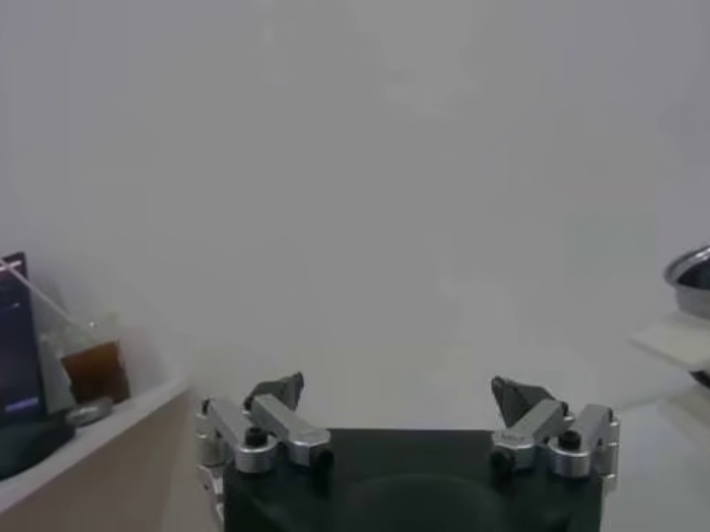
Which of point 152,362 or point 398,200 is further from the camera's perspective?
point 152,362

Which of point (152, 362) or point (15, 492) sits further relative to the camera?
point (152, 362)

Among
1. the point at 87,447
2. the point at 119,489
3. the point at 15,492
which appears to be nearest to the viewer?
the point at 15,492

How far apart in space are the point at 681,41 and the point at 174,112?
27.44 inches

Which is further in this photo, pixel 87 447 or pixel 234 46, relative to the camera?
pixel 234 46

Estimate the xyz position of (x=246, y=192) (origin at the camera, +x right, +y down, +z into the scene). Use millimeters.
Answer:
(-159, -107, 712)

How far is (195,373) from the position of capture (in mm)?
762

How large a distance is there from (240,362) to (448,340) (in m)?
0.32

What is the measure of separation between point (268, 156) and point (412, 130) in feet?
0.70

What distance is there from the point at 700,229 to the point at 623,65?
0.773 ft

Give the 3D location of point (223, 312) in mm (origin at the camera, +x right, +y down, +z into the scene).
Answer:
(-201, 72, 742)

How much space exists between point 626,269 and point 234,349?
0.58m

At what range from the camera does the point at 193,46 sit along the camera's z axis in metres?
0.70

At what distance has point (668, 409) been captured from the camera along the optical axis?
0.35m

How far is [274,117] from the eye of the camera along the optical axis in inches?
27.20

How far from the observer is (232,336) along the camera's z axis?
743mm

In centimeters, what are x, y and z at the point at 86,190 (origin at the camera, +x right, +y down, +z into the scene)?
(-41.8, -11.8, 76.1)

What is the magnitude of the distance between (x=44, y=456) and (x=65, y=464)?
2.5 centimetres

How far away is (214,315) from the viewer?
745 mm

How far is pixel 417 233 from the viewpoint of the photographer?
0.67 metres

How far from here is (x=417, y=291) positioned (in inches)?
26.76

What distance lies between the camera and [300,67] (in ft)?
2.21

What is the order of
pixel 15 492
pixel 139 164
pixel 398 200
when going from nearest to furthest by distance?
pixel 15 492 < pixel 398 200 < pixel 139 164
